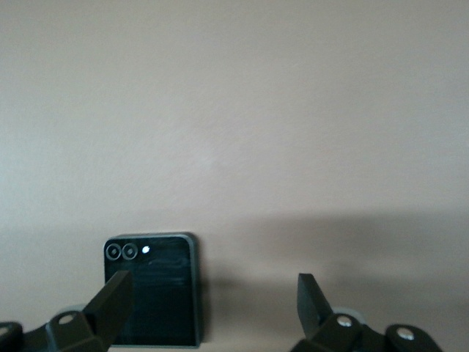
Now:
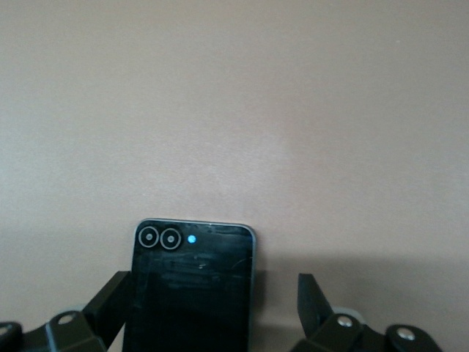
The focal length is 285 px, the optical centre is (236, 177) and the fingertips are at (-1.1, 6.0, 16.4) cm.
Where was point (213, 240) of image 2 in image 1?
[162, 248]
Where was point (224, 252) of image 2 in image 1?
[171, 257]
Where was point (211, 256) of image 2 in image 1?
[161, 260]
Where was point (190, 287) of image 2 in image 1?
[148, 285]
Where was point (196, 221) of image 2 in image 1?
[148, 235]
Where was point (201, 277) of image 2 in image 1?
[155, 277]
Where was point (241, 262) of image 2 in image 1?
[184, 263]
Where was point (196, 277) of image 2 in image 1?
[152, 277]
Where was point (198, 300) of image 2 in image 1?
[156, 295]
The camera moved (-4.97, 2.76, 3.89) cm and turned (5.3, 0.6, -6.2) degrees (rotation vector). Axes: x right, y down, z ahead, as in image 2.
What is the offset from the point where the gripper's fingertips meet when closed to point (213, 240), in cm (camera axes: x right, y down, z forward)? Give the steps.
Match in image 1: (162, 248)
Lens distortion: small
With the camera's turn undone = (162, 248) rotated by (-5.3, -0.6, 6.2) degrees = (148, 268)
Parallax in x = 148 - 213 = -65 px
Pixels from centre = 148 - 236 = -88 px
Depth = (focal length * move right - pixels from centre * move ahead) / parallax = (285 * (-4.97) - (-88) * 3.89) / (-65) = (-1416.45 - (-342.32)) / (-65) = -1074.13 / (-65) = 16.5 cm
Right of the camera = (x - centre x) * depth / focal length = (213 - 236) * 16.5 / 285 = -1.3 cm
Down from the camera = (y - centre y) * depth / focal length = (240 - 177) * 16.5 / 285 = 3.6 cm
Offset = (right, down, depth) - fingertips = (-1.3, 3.6, 16.5) - (-1.1, 6.0, 16.4) = (-0.2, -2.4, 0.1) cm
If I closed now, would that point be between the fingertips? no
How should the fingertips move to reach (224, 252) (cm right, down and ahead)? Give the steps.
Match in image 1: (171, 257)
Lens distortion: small
With the camera's turn undone = (171, 257) rotated by (-5.3, -0.6, 6.2) degrees = (156, 278)
Parallax in x = 156 - 224 = -68 px
Pixels from centre = 156 - 236 = -80 px
Depth = (focal length * move right - pixels from centre * move ahead) / parallax = (285 * (-4.97) - (-80) * 3.89) / (-68) = (-1416.45 - (-311.2)) / (-68) = -1105.25 / (-68) = 16.3 cm
Right of the camera = (x - centre x) * depth / focal length = (224 - 236) * 16.3 / 285 = -0.7 cm
Down from the camera = (y - centre y) * depth / focal length = (252 - 177) * 16.3 / 285 = 4.3 cm
Offset = (right, down, depth) - fingertips = (-0.7, 4.3, 16.3) - (-1.1, 6.0, 16.4) = (0.4, -1.7, -0.1) cm
If I closed now, would that point be between the fingertips? maybe
